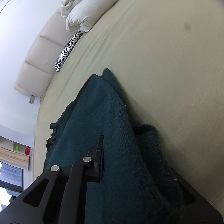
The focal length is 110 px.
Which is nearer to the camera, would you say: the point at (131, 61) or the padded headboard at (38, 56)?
the point at (131, 61)
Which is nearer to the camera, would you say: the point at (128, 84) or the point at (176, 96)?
the point at (176, 96)
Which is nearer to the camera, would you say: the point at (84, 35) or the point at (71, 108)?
the point at (71, 108)
